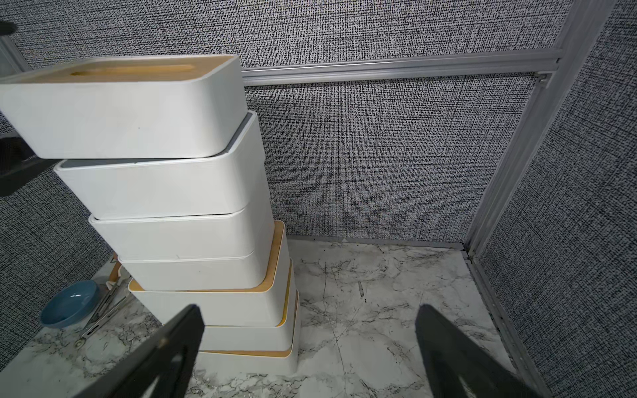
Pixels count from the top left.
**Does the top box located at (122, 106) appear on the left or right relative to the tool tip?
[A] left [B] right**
[A] left

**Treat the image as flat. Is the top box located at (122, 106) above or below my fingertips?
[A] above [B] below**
[A] above

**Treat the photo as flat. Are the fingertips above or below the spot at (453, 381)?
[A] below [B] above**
[B] above

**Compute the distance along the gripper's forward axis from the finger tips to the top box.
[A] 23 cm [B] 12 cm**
[B] 12 cm

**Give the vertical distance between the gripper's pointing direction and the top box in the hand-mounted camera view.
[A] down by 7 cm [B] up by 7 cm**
[B] up by 7 cm

